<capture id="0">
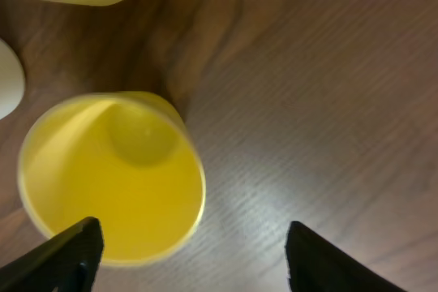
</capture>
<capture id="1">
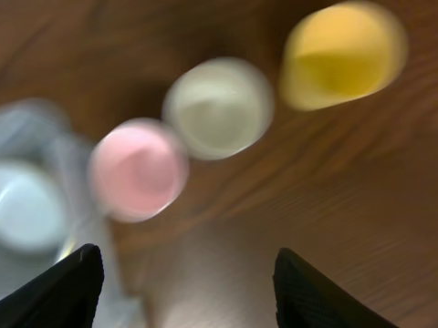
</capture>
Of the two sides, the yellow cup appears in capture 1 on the right.
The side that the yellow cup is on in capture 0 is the left.
